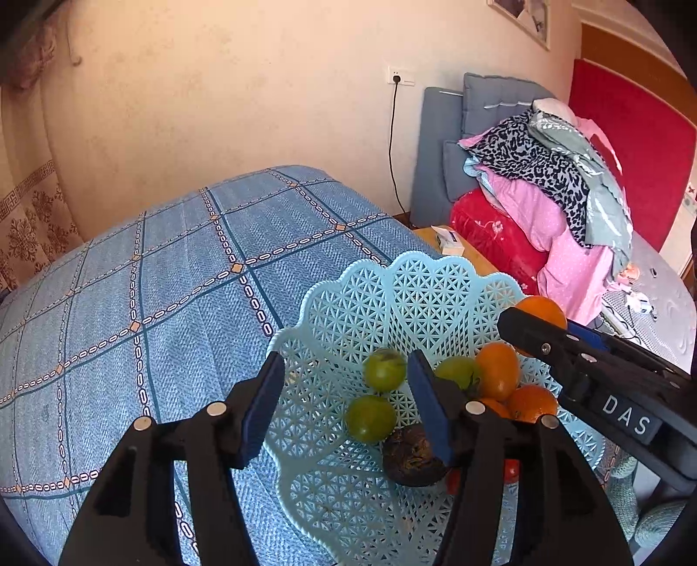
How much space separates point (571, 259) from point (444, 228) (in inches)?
22.29

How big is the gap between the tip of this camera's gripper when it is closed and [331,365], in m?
0.04

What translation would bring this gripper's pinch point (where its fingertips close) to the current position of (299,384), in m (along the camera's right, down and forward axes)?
(-0.024, 0.017, 0.004)

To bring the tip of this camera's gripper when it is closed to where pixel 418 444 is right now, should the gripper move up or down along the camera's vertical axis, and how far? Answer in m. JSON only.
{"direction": "down", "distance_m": 0.050}

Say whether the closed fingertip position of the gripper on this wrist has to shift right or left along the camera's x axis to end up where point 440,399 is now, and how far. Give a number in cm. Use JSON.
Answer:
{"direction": "right", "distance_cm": 3.1}

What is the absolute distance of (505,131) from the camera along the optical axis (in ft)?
3.37

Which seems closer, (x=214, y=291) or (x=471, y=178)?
(x=214, y=291)

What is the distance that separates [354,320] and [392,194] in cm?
142.1

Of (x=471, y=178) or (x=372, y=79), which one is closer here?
(x=372, y=79)

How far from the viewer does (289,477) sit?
8.8 cm

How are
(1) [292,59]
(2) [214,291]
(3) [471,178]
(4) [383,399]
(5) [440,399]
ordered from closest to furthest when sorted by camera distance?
(5) [440,399], (4) [383,399], (2) [214,291], (1) [292,59], (3) [471,178]

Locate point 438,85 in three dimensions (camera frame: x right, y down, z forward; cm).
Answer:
(50.0, -109.3, 108.4)

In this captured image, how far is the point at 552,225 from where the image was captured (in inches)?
32.21

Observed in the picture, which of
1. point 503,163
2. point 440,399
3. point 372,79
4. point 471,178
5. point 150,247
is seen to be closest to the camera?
point 440,399

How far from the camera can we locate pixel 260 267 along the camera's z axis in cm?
25.8

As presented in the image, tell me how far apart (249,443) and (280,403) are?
0.163ft

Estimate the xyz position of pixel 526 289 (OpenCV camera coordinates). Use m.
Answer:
(0.804, 0.009, 0.995)

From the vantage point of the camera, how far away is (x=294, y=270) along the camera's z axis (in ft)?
0.84

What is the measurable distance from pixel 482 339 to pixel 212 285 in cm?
24.7

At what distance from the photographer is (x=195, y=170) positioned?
0.85 m

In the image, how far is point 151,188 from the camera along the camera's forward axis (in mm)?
787

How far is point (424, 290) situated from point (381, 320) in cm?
4.3

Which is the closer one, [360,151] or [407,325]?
[407,325]

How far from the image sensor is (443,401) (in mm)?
78

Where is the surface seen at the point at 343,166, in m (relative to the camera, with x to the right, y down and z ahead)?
(-0.009, -0.581, 1.194)

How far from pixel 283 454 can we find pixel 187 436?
52mm

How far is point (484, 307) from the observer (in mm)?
196
